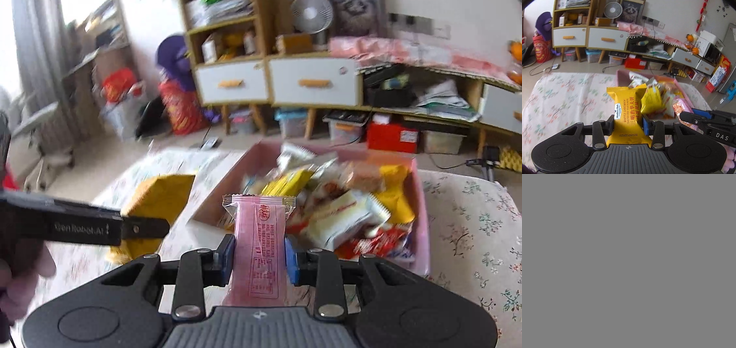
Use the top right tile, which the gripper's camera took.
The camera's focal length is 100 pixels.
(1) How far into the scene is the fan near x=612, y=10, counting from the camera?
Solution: approx. 714 millimeters
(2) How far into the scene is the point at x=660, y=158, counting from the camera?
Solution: approx. 48 millimeters
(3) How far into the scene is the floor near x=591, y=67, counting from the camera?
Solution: approx. 953 millimeters
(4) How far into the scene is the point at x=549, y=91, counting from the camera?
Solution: approx. 253 millimeters
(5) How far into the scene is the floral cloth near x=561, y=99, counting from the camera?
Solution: approx. 251 millimeters
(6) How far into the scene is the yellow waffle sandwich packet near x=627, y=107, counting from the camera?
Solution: approx. 124 millimeters
